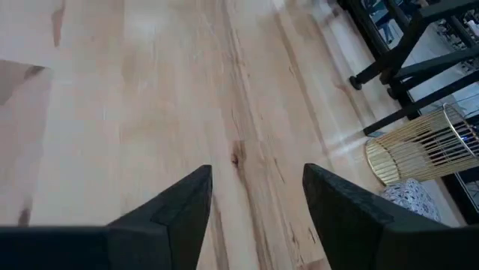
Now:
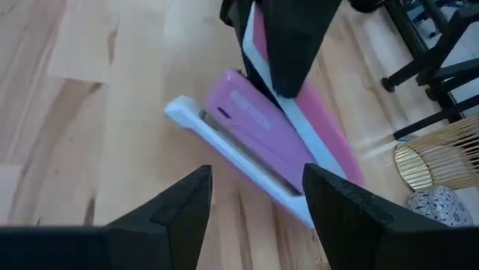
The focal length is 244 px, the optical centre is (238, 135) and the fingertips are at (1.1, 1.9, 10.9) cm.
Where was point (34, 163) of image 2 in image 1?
out of view
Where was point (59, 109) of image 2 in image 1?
out of view
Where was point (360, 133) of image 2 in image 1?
[333, 129]
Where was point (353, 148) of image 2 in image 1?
[328, 143]
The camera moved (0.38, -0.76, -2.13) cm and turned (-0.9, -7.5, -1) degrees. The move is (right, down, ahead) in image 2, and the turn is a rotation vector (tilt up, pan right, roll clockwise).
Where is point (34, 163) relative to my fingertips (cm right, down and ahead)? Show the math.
Match in image 1: out of view, so can't triangulate
Depth by eye ~ 15.7 cm
Right of the camera ~ -13.3 cm
Down from the camera ~ 1.8 cm
From the fingertips = (right, down, depth) - fingertips = (-13.3, 1.8, 15.7) - (1.1, 1.9, 10.9) = (-14.4, -0.1, 4.8) cm
Is that point where the fingertips would close? no
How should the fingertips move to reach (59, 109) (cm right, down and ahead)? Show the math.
Match in image 1: out of view, so can't triangulate
Depth by eye ~ 17.8 cm
Right of the camera = (x - centre x) * depth / focal length = (59 - 238) * 17.8 / 244 = -13.1 cm
Down from the camera = (y - centre y) * depth / focal length = (109 - 135) * 17.8 / 244 = -1.9 cm
From the fingertips = (right, down, depth) - fingertips = (-13.1, -1.9, 17.8) - (1.1, 1.9, 10.9) = (-14.2, -3.8, 6.9) cm
Is that point where the fingertips would close? no
